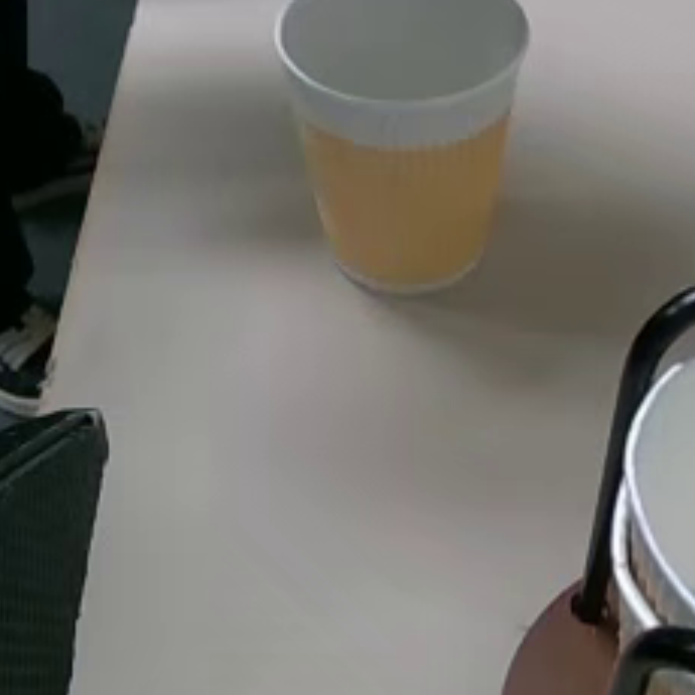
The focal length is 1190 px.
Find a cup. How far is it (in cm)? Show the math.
Pixel: (406, 49)
Opposite edges: (300, 126), (506, 126)
Apparent size = 506 − 300 = 206 px
Actual size ≈ 6.0 cm
Distance = focal length × actual size / apparent size = 1190 × 6.0 / 206 = 34.7 cm
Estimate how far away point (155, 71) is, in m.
0.480
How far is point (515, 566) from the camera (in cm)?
32.4
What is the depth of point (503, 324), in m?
0.386
